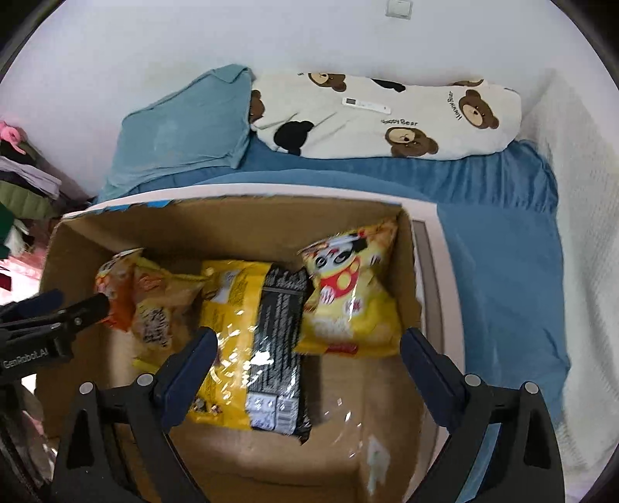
camera to pixel (495,222) distance pls
1: 34.3 inches
2: 14.4 inches
3: 22.2 inches
3

does pixel (134,165) sit closer to the lens than pixel (303,346) does
1: Yes
2: No
2

How far off is pixel (342,333) from pixel (134,165)?
1: 40.8 inches
2: 86.9 inches
1

Can you tell if pixel (281,383) is closer to the camera than pixel (342,333)?
1: No
2: Yes
1

In terms of distance from the camera, does pixel (359,144) exceed pixel (107,259)?
1: No
2: Yes
2

Could you work out the distance between pixel (281,383) and pixel (303,346)?
1: 5.3 inches
2: 10.1 inches
3: 2.7 inches
4: 1.4 inches
4

